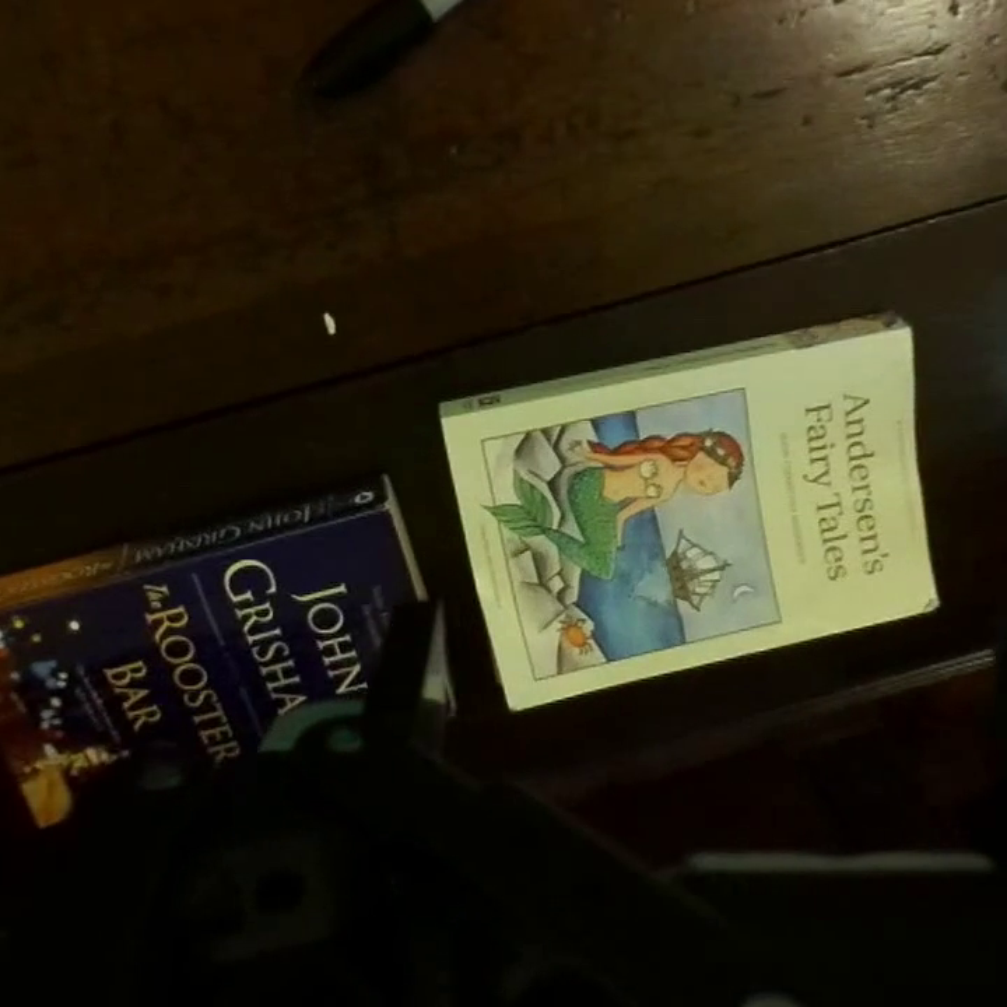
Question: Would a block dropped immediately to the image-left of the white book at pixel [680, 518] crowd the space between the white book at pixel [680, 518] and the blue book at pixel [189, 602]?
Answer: yes

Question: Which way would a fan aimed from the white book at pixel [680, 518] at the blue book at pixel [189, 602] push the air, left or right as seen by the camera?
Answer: left

